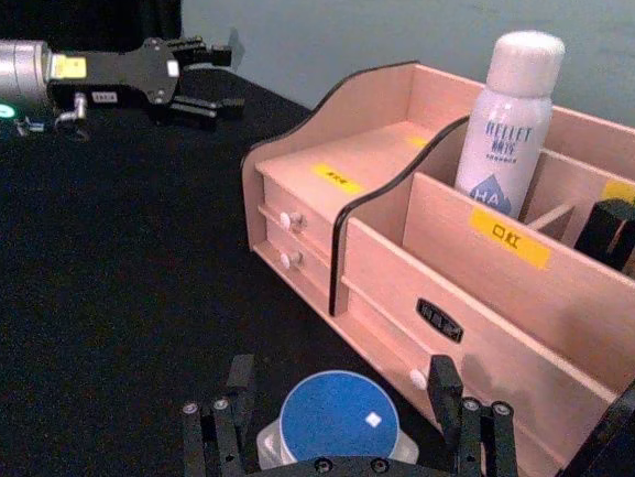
front-most of the spot at pixel (x=506, y=332), the spot at pixel (x=160, y=204): The spot at pixel (x=506, y=332)
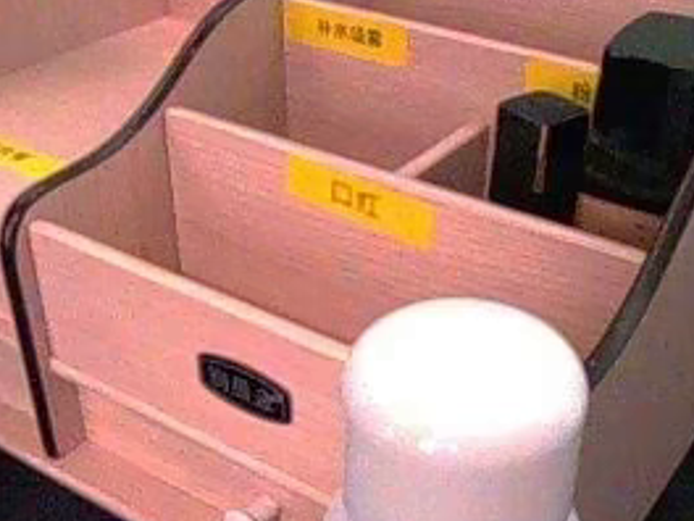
front-most of the spot at pixel (x=322, y=374), the spot at pixel (x=516, y=514): The spot at pixel (x=516, y=514)
